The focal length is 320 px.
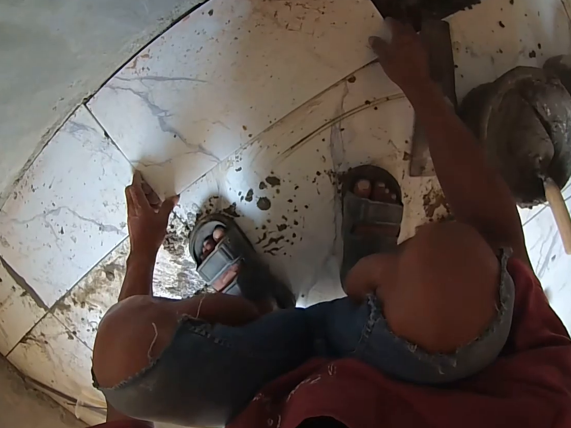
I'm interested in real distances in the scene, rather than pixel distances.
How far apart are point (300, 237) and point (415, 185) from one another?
0.798 feet

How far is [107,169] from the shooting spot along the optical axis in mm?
529

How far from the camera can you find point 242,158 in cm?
53.7

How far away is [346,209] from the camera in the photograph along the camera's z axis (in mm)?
555

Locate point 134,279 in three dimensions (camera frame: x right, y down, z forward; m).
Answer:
(-0.237, 0.102, 0.452)

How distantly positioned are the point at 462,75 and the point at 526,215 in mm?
390

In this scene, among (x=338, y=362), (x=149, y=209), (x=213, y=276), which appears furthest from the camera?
(x=213, y=276)

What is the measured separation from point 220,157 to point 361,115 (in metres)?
0.250

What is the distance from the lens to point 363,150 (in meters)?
0.540

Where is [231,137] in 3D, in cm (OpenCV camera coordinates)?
(-8.8, -12.7, 51.6)

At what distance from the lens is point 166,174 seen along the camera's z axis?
0.536 metres

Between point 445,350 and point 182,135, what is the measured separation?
490 millimetres

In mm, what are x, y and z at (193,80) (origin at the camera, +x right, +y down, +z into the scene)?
(-148, -220, 473)

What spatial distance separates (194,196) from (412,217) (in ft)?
1.370

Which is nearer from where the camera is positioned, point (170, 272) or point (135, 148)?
point (135, 148)

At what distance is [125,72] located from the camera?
458 mm

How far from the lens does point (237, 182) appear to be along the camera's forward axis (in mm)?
554

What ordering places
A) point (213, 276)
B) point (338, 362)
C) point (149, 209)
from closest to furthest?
1. point (338, 362)
2. point (149, 209)
3. point (213, 276)

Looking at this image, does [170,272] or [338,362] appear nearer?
[338,362]

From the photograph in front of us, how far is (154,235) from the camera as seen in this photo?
498 millimetres

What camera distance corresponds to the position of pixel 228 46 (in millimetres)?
454

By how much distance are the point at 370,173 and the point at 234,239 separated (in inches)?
10.30
